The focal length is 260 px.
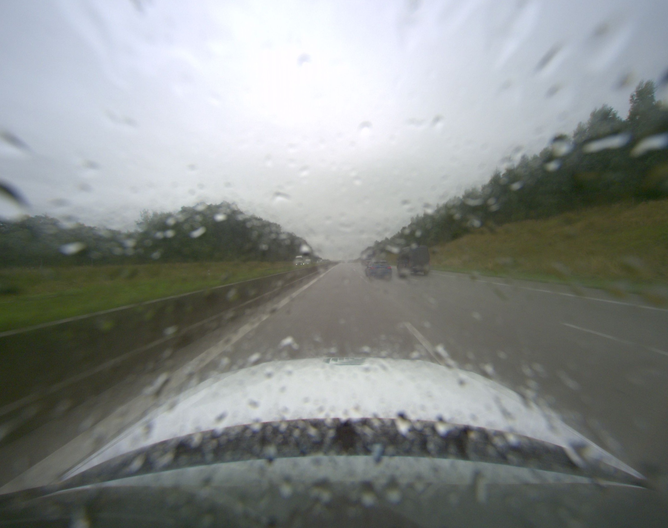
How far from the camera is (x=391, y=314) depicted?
719 cm

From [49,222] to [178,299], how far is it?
160 feet

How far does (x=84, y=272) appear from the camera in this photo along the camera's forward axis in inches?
1204

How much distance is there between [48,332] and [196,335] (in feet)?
8.17

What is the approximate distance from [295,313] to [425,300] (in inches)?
182

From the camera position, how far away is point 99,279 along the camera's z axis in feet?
98.0

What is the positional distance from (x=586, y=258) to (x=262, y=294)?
2066 centimetres

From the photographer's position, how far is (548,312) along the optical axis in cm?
704

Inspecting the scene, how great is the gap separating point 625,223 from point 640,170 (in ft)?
58.0

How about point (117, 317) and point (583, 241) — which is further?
point (583, 241)

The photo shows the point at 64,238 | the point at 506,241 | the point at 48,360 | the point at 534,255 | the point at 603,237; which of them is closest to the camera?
the point at 48,360

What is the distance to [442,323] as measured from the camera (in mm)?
6165

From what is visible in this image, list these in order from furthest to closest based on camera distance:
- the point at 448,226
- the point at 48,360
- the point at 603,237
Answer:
the point at 448,226, the point at 603,237, the point at 48,360

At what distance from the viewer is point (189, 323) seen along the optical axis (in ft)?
17.1

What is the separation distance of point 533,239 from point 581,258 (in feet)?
33.7

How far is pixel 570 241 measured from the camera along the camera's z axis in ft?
71.9

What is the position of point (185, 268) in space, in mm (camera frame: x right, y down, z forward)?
(-26457, 738, 48139)

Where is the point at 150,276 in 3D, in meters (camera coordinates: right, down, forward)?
(-24.40, 1.58, 35.97)

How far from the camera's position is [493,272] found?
22.2 metres

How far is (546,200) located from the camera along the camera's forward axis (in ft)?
128

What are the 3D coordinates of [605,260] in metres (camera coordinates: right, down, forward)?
(16.63, -0.25, 15.79)

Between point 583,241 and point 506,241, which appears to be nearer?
point 583,241

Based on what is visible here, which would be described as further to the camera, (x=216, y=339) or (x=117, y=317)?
(x=216, y=339)
